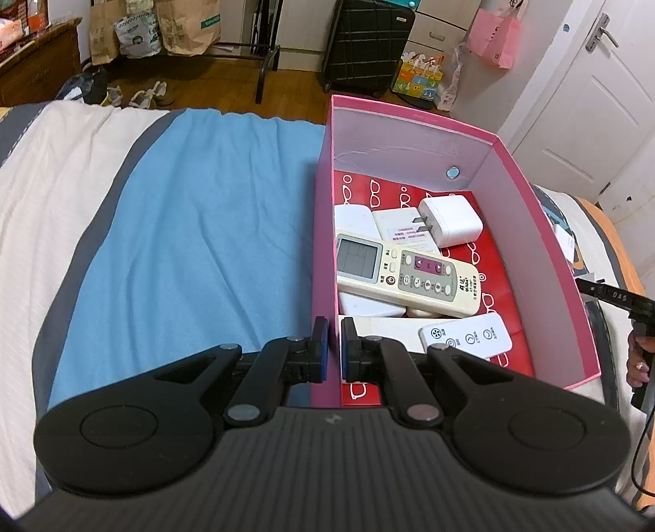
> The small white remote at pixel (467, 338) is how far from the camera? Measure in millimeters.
225 millimeters.
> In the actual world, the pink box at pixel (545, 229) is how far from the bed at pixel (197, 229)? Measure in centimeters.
33.3 centimeters.
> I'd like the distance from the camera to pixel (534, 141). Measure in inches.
45.7 inches.
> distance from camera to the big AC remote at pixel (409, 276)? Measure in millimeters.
251 millimeters.
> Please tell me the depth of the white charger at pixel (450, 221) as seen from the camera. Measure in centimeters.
28.8 centimeters.
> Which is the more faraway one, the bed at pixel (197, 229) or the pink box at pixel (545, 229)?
The bed.
